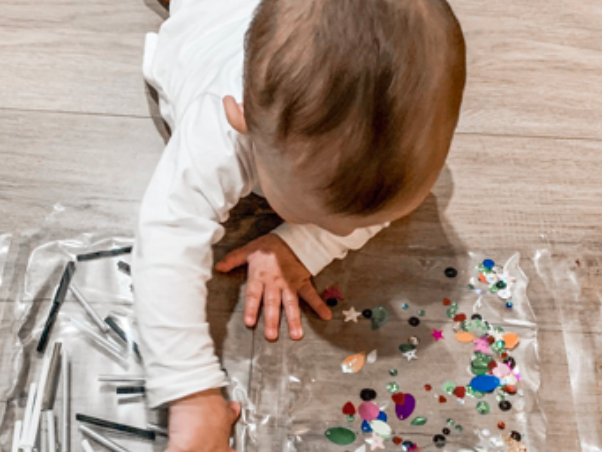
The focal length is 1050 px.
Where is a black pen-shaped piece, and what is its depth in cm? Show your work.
Pixel: (55, 304)
Edges: (39, 350), (73, 262)
Span in the image = sqrt((73 - 39)**2 + (350 - 262)**2) = 94 px
Real span ~ 6.6 cm
Distance = focal length * real span / span in the image = 1050 * 6.6 / 94 = 73.7 cm
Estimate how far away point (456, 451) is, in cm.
69.3
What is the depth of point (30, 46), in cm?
84.6
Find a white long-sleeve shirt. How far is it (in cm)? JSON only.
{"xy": [205, 158], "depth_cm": 66.7}
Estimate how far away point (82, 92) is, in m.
0.827
